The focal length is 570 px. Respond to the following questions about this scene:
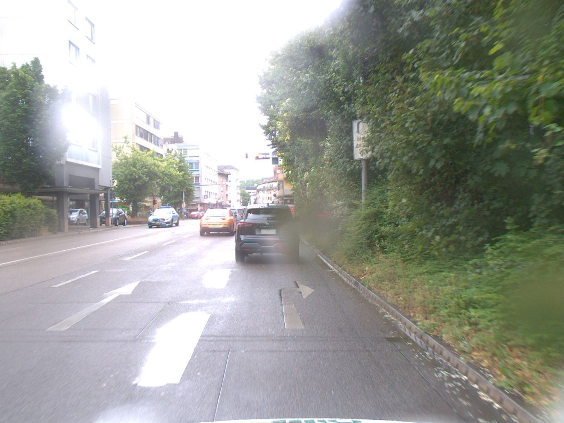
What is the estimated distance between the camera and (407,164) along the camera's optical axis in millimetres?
8009

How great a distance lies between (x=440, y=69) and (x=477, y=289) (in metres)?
2.45

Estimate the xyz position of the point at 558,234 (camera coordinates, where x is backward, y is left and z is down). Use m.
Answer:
(-5.76, -2.81, 0.23)

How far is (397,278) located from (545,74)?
18.4ft

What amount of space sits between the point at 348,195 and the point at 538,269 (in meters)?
9.52

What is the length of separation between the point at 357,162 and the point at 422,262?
422 cm

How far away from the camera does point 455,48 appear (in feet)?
21.6

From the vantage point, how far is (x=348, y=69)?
37.0 ft

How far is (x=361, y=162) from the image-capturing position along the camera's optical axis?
13.1m

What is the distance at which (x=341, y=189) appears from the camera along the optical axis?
15.2 meters

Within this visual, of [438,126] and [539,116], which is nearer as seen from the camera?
[539,116]

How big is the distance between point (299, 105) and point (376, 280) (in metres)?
7.52

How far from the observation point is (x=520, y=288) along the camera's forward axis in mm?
6387

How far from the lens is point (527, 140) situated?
7274 mm

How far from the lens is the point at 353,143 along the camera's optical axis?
1298cm

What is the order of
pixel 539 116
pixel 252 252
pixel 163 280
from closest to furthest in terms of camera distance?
pixel 539 116
pixel 163 280
pixel 252 252

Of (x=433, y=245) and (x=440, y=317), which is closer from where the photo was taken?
(x=440, y=317)

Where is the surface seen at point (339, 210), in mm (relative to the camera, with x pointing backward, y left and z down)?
(-15322, -1548, -33)

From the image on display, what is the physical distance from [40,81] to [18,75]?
231cm

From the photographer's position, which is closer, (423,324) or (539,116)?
(539,116)

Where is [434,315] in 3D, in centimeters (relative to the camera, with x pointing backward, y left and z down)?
(-711, -191, 124)

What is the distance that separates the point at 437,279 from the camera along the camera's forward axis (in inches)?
319

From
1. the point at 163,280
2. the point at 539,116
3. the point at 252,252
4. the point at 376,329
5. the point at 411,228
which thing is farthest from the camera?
the point at 252,252
